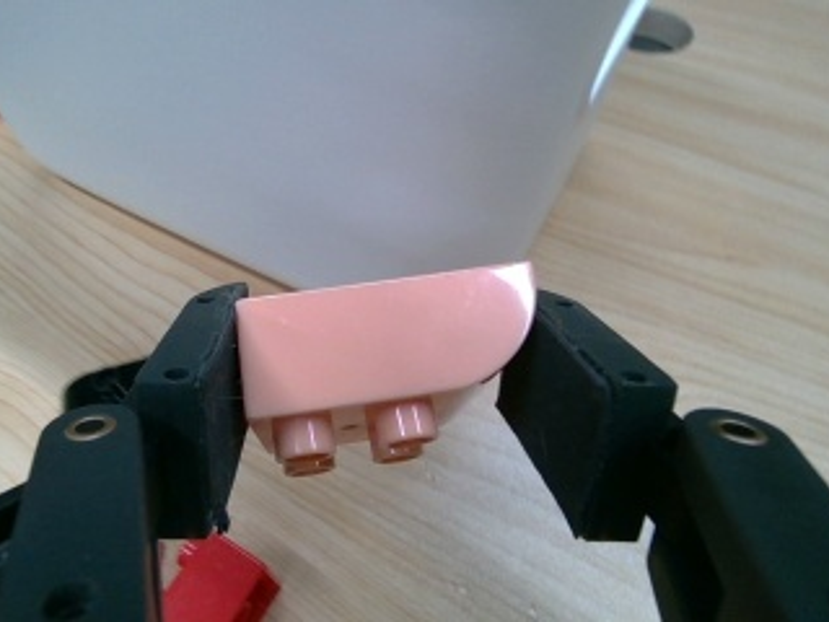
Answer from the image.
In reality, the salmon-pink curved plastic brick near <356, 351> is 3 centimetres wide.
